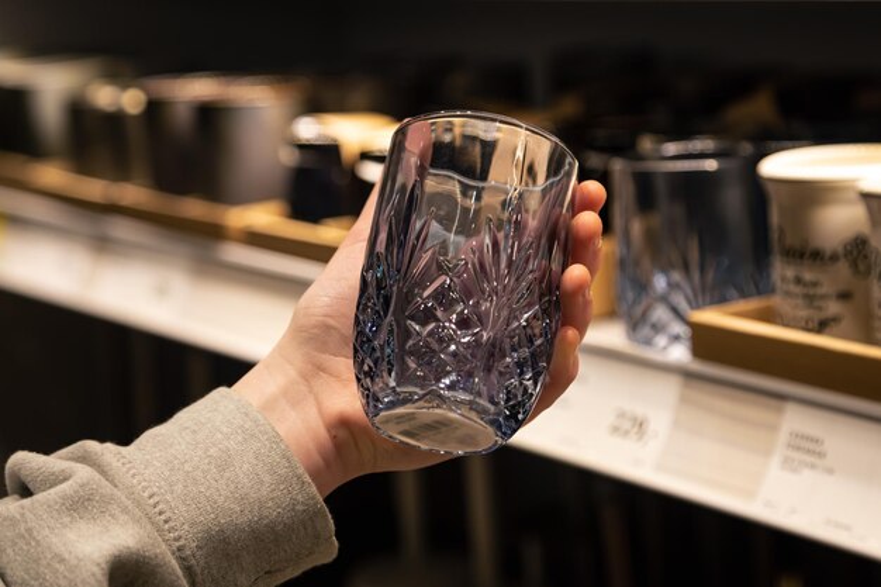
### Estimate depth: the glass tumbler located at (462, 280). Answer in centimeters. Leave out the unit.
85.7

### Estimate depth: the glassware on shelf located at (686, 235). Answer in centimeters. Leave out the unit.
107.7

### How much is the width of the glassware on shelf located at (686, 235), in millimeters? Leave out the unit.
77

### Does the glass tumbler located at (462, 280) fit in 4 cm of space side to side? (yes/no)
No.

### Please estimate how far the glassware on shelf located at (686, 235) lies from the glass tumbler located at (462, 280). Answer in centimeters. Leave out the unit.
24.9

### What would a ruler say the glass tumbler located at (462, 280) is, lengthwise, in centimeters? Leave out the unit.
13.4

